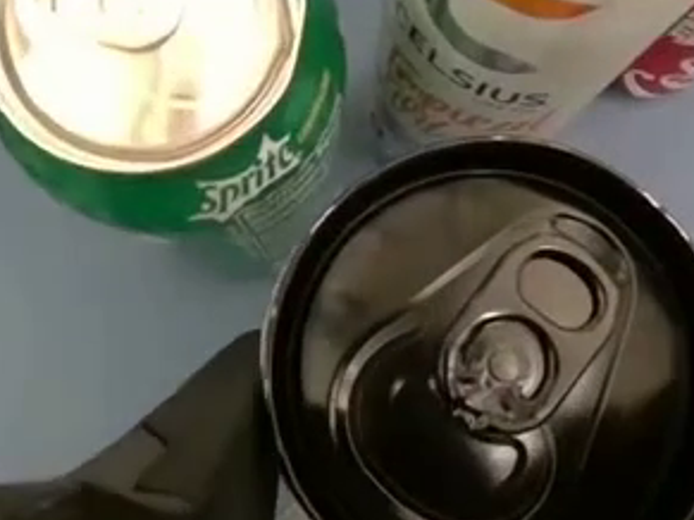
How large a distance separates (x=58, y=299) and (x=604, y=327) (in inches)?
7.45

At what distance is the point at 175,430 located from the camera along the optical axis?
0.074 metres

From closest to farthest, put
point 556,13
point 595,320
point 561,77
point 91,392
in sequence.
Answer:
1. point 595,320
2. point 556,13
3. point 561,77
4. point 91,392

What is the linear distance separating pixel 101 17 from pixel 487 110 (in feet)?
0.253

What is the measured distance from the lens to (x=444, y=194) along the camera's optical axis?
9.6 centimetres

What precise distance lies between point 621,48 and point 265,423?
86mm

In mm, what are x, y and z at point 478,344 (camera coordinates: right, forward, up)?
(16, 91, -10)

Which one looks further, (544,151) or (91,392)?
(91,392)

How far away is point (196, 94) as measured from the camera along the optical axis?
122 mm

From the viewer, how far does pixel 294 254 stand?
0.092 meters

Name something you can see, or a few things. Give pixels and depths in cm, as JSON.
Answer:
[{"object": "green Sprite can", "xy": [156, 32], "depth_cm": 12.1}, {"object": "black-topped can", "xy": [497, 375], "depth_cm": 8.9}]

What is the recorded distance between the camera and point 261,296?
240 mm

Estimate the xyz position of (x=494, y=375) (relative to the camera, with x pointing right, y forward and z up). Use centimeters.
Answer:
(1.7, 8.9, -1.4)

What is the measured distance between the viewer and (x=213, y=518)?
0.079 meters

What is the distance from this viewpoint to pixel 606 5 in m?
0.110

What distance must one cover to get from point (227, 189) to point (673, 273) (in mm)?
74

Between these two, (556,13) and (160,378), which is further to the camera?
(160,378)

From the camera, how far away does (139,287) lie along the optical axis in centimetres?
24.0
